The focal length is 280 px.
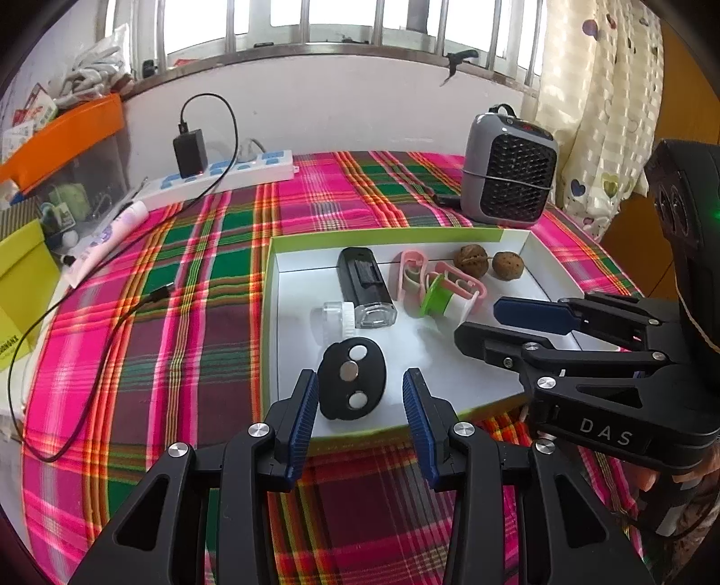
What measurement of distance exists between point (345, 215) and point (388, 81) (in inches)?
14.71

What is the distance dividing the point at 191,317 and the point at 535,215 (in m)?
0.367

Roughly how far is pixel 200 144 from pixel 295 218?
8.47 inches

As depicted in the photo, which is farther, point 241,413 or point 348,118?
point 348,118

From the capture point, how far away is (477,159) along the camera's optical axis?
0.239m

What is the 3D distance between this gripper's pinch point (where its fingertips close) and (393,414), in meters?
0.035

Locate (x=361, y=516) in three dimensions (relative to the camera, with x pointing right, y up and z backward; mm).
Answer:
(1, -103, -107)

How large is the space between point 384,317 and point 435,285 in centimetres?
3.9

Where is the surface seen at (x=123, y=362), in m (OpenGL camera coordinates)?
(-0.177, -0.043, -0.149)

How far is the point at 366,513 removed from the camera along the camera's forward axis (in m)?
0.109

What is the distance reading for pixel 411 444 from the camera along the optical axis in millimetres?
134

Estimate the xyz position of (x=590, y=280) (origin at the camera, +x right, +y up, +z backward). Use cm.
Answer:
(27.5, 3.1, -24.5)

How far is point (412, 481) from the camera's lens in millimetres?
120

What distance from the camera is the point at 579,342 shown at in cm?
17.7

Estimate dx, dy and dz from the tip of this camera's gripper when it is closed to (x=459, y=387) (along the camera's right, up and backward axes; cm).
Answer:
(6.1, -1.5, -2.7)

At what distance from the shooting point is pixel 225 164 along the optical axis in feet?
1.089

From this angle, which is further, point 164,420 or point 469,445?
point 164,420

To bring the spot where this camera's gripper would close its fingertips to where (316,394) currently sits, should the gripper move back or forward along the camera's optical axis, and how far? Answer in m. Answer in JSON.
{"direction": "back", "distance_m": 0.018}

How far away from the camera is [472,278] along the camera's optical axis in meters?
0.198

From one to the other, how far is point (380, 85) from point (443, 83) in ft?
0.454

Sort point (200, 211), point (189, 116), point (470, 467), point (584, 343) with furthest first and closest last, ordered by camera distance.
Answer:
point (189, 116) → point (200, 211) → point (584, 343) → point (470, 467)

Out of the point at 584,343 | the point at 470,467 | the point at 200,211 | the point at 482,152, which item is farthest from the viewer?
the point at 200,211

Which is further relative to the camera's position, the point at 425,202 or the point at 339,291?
the point at 425,202

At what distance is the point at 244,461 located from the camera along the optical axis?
0.062 m

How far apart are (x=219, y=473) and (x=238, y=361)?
4.21 inches

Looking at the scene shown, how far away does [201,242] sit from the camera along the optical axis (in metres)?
0.245

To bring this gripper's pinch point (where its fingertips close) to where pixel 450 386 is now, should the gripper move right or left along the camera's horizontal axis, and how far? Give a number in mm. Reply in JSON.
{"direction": "right", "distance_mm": 55}
